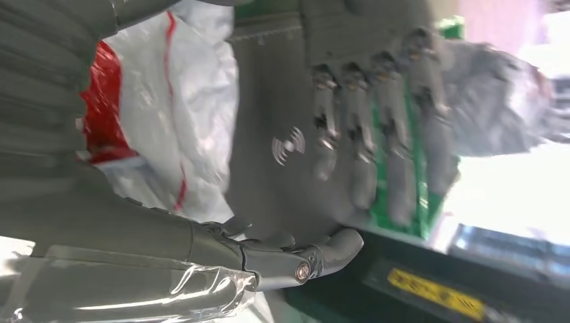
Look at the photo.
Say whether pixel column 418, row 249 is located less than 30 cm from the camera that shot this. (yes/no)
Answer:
No.
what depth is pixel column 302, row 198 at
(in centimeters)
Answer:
41.2 cm.
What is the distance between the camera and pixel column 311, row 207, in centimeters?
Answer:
42.8 cm.
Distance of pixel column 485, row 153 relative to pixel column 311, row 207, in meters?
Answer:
0.251 m.
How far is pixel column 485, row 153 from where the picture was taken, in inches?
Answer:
15.4 in.
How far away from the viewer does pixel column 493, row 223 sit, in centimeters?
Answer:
307.8 cm.
